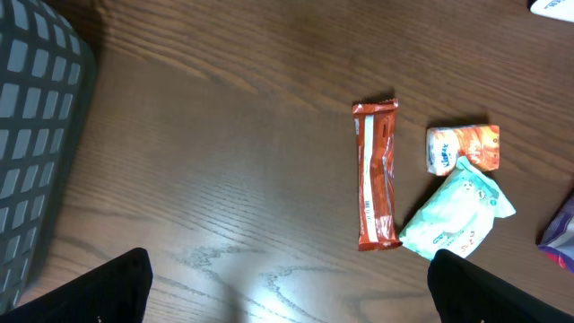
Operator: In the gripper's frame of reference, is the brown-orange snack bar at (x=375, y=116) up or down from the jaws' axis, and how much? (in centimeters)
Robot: Move the gripper 2.8 cm down.
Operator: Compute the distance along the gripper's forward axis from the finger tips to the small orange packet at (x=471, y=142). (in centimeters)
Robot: 23.2 cm forward.
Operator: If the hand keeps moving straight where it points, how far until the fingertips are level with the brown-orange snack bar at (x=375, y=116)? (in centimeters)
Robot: Still 25.5 cm.
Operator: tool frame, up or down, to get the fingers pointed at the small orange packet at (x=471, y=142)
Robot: You'd move down.
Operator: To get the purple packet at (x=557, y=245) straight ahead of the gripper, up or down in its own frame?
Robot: It's down.
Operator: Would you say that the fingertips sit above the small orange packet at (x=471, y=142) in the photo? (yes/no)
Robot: No.
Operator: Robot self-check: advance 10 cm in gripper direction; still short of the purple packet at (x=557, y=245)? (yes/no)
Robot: Yes
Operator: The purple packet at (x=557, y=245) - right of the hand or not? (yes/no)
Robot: Yes
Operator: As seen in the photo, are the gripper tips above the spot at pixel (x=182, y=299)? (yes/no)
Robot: Yes.
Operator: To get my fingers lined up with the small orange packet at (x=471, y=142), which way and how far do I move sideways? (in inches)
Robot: 8.1 in to the right.
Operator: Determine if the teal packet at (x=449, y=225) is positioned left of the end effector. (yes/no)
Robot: No
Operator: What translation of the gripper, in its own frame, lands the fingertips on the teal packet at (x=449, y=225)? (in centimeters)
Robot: You'd move 18.2 cm to the right, 13.6 cm down and 19.2 cm forward.
